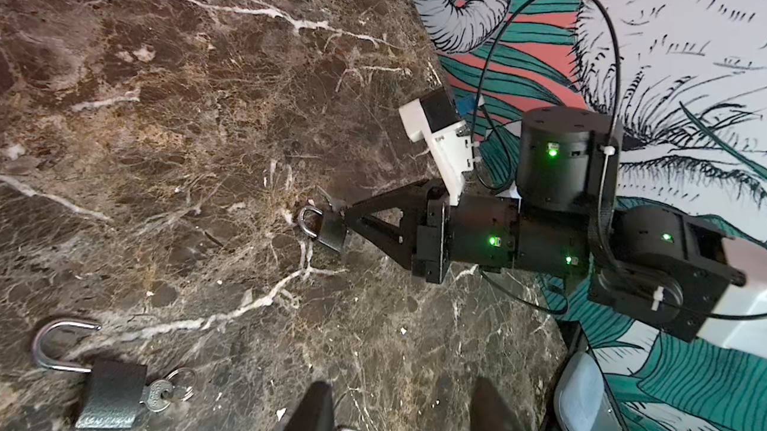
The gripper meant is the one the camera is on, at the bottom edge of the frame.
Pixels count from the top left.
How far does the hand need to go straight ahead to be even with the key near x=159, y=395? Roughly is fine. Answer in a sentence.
The axial distance from the jaws to the key near x=159, y=395 is 10 centimetres.
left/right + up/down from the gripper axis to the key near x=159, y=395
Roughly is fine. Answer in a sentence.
In gripper coordinates, pointing the fingers straight at the key near x=159, y=395 calls for a shift of 14 centimetres to the left and 14 centimetres down.
